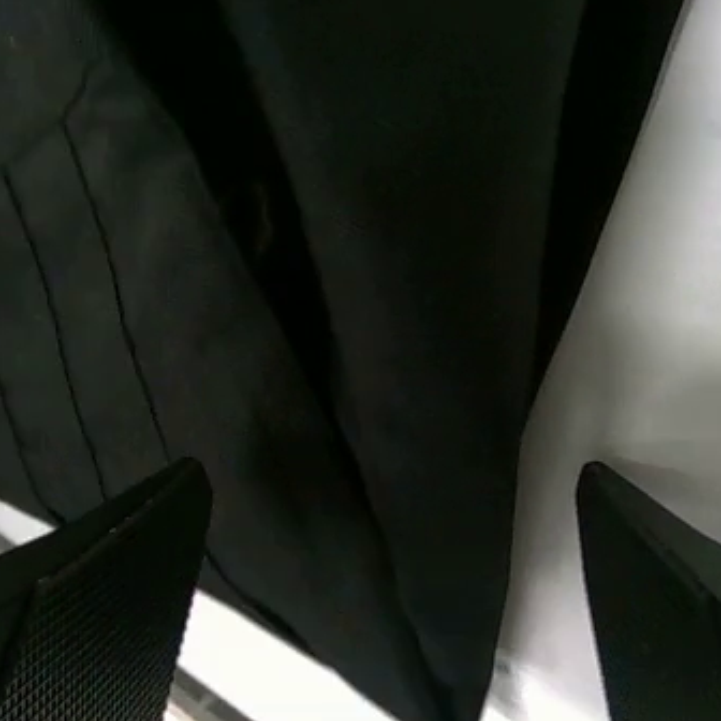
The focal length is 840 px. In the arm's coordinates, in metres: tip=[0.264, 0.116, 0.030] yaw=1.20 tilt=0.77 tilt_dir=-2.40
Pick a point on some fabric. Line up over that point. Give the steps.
Fabric: at (146, 164)
Spot straight below the gripper: (392, 477)
Error right in the image: about -0.060 m
Error up in the image: about 0.044 m
Image right, in the arm's axes = (cos(yaw), sin(yaw)) = (cos(1.20), sin(1.20)) = (0.362, 0.932)
Image up, in the arm's axes = (-sin(yaw), cos(yaw)) = (-0.932, 0.362)
Move = error right * image right + error up * image up = -0.060 * (0.362, 0.932) + 0.044 * (-0.932, 0.362) = (-0.063, -0.040) m
Target = tip + move = (0.264, 0.116) + (-0.063, -0.040) = (0.201, 0.076) m
Distance to move = sqrt((-0.063)^2 + (-0.040)^2) = 0.075 m
Lined up before moving (within 0.02 m)? 0.075 >= 0.02, so no
